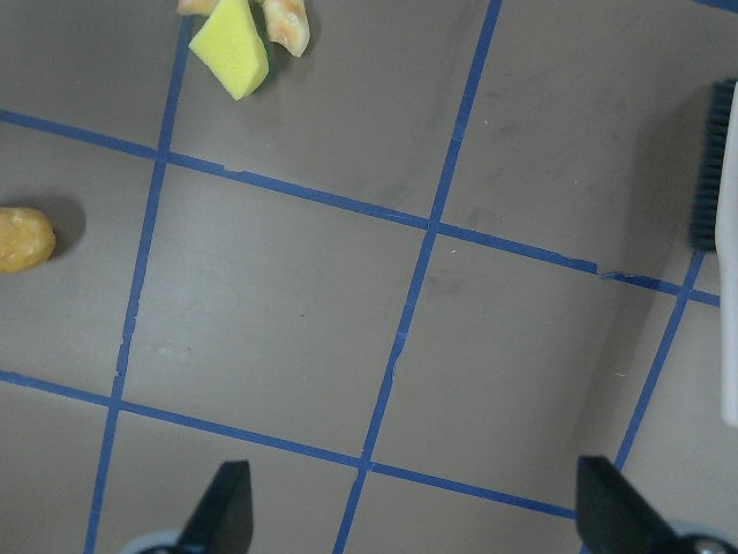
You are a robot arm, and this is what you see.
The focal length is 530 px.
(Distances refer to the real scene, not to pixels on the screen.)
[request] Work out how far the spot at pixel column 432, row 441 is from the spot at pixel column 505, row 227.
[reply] 21.4 cm
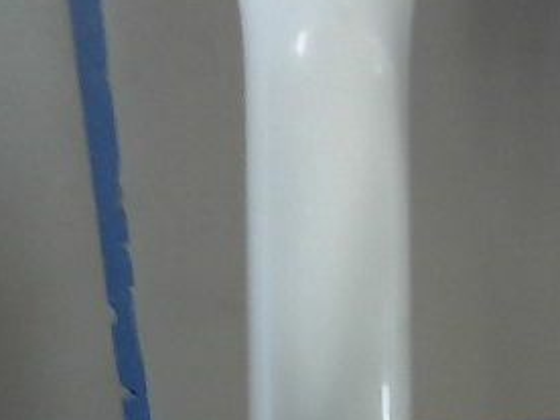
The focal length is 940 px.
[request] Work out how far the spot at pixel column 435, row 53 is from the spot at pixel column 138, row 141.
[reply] 9.7 cm
